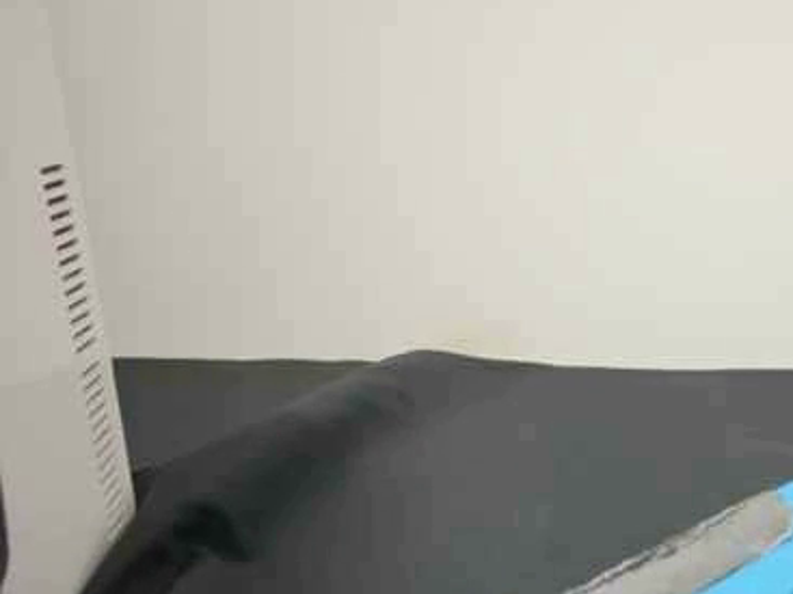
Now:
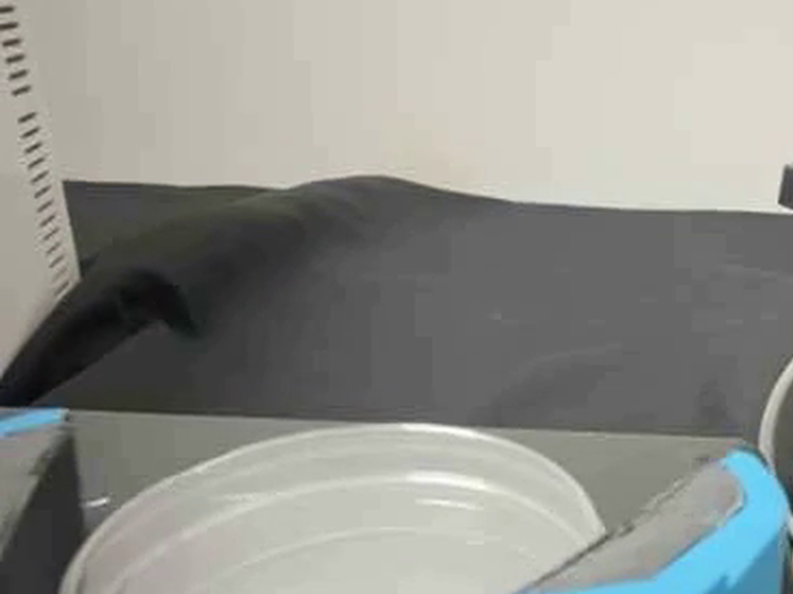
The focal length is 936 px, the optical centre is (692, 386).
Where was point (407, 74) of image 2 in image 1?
[452, 252]
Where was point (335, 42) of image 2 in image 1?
[385, 225]
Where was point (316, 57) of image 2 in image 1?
[366, 239]
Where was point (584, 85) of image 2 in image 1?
[621, 256]
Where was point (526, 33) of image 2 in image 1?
[565, 211]
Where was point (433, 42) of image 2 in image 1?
[476, 222]
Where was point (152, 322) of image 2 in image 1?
[204, 555]
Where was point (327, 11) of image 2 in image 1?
[377, 198]
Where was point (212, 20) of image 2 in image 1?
[269, 209]
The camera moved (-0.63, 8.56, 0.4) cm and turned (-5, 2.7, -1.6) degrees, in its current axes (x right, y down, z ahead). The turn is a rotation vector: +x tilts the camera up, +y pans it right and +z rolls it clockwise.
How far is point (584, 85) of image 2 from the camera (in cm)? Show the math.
In image 1: (621, 256)
Lens distortion: small
With the camera's turn undone = (621, 256) rotated by (5, -2.7, 1.6) degrees = (580, 168)
Parallax in y = 168 − 85 = 83 px
Pixels from centre = 168 − 386 = -218 px
Depth = (focal length × move down − pixels from centre × move ahead) / parallax = (936 × 8.56 − (-218) × 0.4) / 83 = (8012.16 − (-87.2)) / 83 = 8099.36 / 83 = 97.6 cm
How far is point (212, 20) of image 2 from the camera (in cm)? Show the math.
In image 1: (269, 209)
Lens distortion: too large to triangulate
Depth by eye ≈ 100.6 cm
